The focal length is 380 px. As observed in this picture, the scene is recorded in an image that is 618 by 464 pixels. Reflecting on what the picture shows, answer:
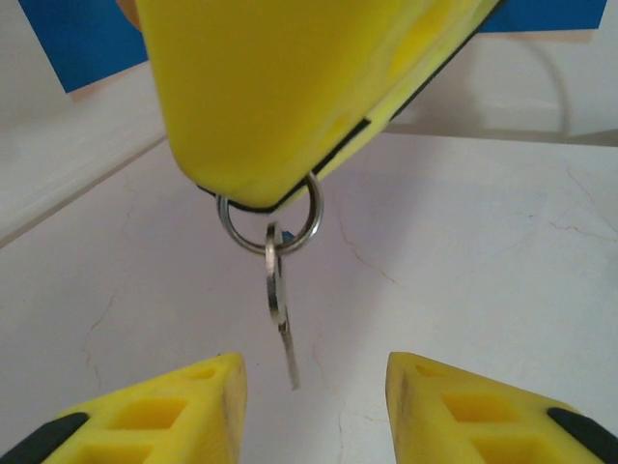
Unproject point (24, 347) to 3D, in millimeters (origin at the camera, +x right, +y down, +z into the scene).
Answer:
(-258, 105, 340)

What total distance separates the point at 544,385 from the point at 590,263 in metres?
0.144

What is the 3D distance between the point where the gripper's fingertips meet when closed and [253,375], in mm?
215

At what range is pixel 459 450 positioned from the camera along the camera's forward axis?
0.054 metres

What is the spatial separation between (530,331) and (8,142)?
2.048 ft

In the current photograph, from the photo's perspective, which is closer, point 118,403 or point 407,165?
point 118,403

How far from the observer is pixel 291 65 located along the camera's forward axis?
3.7 centimetres

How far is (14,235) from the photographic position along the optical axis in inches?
19.64

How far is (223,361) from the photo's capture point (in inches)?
3.37

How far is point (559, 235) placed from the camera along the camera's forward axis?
370 mm

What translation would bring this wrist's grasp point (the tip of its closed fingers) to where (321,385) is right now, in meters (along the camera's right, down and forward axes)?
(0.007, 0.077, 0.183)

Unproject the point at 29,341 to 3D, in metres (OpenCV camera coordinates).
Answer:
(-0.258, 0.101, 0.345)

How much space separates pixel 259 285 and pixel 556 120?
0.509 metres

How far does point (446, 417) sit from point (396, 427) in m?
0.026

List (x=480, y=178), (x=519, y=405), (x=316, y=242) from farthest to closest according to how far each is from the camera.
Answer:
(x=480, y=178)
(x=316, y=242)
(x=519, y=405)

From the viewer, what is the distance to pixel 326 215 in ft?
1.456

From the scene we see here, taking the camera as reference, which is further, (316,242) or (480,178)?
(480,178)

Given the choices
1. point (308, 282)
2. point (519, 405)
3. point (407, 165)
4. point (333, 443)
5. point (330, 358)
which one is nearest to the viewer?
point (519, 405)

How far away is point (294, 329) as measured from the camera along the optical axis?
320 millimetres

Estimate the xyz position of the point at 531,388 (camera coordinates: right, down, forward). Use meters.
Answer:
(0.151, 0.107, 0.256)

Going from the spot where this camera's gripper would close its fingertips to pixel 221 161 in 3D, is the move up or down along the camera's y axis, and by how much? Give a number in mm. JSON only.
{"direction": "up", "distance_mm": 44}

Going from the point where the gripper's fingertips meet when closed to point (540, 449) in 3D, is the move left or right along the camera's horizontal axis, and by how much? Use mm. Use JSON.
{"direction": "right", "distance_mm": 33}

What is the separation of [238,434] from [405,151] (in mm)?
509

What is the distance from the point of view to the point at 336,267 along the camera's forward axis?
0.374 m

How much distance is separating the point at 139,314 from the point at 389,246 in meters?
0.252

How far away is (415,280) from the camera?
0.346 metres

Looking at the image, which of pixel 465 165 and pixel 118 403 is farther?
pixel 465 165
